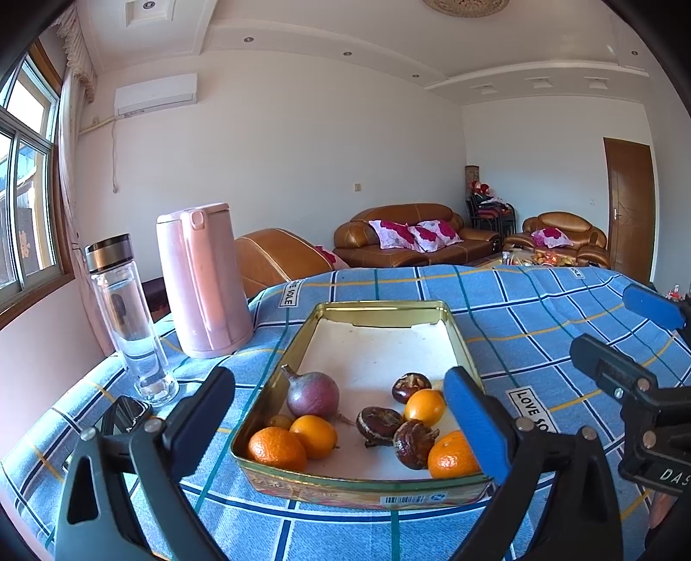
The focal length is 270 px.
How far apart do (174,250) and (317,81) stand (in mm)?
3028

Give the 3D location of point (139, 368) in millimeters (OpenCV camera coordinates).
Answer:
(-244, 91, 249)

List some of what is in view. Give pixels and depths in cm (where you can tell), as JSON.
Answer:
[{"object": "glass bottle", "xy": [125, 319]}, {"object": "dark phone", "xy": [125, 414], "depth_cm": 22.7}, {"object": "purple round fruit", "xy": [313, 395], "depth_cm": 21.8}, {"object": "gold tin tray", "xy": [380, 307], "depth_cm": 39.4}, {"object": "pink kettle", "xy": [201, 281], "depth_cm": 29.2}]

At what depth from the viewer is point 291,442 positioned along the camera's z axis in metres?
0.169

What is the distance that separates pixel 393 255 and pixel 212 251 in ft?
6.822

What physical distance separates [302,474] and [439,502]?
0.327 feet

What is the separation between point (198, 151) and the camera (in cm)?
187.5

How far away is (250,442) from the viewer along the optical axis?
0.544ft

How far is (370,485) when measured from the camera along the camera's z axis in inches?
5.10

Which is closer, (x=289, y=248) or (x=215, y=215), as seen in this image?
(x=215, y=215)

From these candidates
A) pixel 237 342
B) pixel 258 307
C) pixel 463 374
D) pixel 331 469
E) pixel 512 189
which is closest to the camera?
pixel 463 374

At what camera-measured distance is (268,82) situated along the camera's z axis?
78.19 inches

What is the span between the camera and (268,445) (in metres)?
0.161

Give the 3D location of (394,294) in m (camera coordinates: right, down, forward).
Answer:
(0.098, -0.002, 0.447)

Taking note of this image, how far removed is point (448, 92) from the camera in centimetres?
304.2

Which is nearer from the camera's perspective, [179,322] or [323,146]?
[179,322]

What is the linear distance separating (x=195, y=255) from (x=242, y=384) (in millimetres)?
168

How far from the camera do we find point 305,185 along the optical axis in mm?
2536
